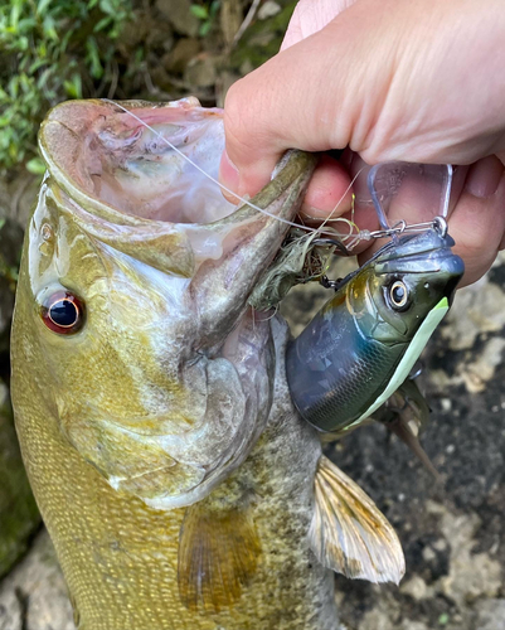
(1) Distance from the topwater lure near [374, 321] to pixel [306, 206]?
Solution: I'd say 3.8cm.
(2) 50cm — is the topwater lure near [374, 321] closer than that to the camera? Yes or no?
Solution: Yes.
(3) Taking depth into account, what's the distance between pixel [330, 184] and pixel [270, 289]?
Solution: Roughly 3.3cm in a straight line.
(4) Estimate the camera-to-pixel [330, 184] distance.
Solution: About 20.6cm.
